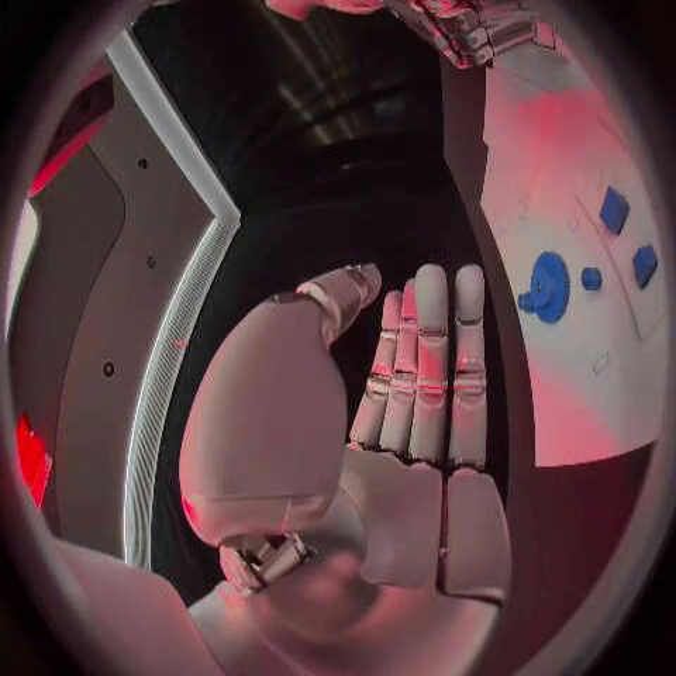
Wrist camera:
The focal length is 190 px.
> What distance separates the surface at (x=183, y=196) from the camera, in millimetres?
1267
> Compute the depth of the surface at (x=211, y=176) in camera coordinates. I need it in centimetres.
146
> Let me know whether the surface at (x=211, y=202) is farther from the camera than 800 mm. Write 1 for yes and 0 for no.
1
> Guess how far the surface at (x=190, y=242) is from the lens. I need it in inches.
51
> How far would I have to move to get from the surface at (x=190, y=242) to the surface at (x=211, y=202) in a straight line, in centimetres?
44
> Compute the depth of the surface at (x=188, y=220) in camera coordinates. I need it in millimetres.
1296
